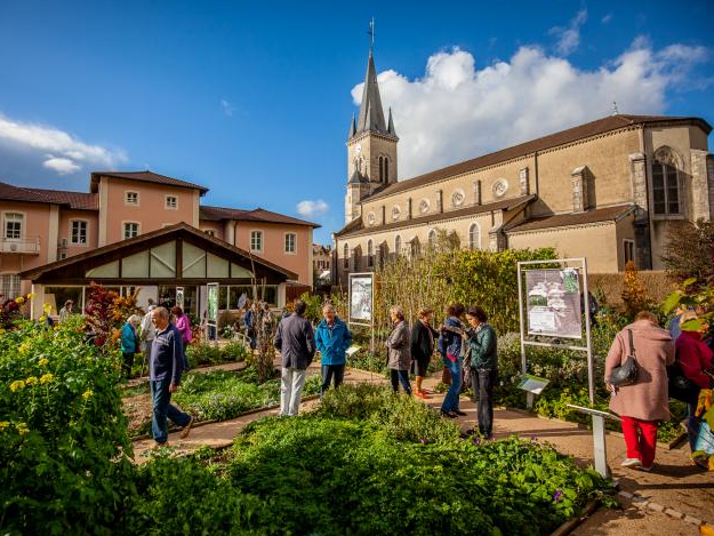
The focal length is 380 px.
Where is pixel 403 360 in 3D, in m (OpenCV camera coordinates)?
(0.82, 1.61, 6.69)

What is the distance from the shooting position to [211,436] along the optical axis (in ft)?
18.6

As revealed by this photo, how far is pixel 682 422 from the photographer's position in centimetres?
529

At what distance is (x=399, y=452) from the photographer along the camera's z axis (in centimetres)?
392

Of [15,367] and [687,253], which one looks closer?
[15,367]

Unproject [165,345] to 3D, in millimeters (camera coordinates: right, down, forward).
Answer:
(-2609, 1056, 5255)

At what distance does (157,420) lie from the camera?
529 cm

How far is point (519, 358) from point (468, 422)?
9.82ft

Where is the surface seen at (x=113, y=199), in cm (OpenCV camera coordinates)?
(-1563, -441, 2480)

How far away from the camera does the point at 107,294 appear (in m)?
8.98

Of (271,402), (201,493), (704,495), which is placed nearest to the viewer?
(201,493)

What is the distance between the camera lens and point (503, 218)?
30.4 m

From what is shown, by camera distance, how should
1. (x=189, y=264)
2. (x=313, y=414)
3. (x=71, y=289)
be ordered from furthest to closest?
(x=71, y=289), (x=189, y=264), (x=313, y=414)

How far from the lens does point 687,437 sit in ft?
17.1

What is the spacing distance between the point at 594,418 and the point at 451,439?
1.53 meters

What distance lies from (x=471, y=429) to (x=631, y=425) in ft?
6.29

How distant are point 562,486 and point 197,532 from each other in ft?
10.6

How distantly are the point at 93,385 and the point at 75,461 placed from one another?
59 centimetres

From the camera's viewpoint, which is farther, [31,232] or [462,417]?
[31,232]

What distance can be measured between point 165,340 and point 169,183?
24.3 meters

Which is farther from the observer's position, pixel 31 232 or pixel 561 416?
pixel 31 232

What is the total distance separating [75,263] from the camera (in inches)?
498

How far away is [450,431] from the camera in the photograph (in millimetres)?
4758
